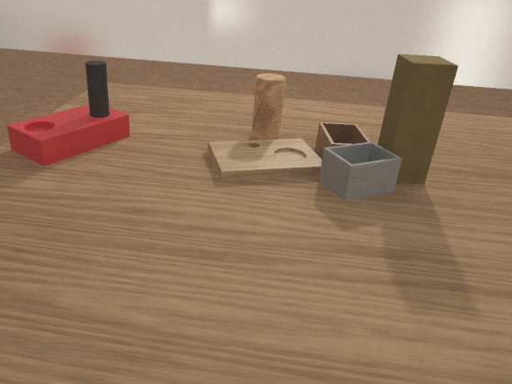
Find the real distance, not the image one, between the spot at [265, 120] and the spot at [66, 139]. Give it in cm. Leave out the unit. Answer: 26.1
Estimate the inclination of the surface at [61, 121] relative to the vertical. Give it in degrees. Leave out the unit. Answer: 90
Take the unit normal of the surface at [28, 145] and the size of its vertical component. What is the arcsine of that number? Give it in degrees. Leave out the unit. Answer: 0
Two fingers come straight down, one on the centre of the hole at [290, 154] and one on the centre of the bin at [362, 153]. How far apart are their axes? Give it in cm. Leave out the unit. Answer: 8.9
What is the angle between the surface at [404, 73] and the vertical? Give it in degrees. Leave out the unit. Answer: 0
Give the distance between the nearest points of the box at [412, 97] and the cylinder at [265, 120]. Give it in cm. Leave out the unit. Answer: 13.6
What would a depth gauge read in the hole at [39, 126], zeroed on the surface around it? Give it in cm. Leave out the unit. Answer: 0.7
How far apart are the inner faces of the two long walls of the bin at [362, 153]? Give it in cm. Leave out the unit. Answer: 4.3
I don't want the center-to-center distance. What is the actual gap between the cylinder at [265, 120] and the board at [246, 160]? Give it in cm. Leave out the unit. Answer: 2.1
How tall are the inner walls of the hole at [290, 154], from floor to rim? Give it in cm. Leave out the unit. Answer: 0.4
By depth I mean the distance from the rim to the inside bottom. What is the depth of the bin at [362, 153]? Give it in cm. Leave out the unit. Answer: 3.9
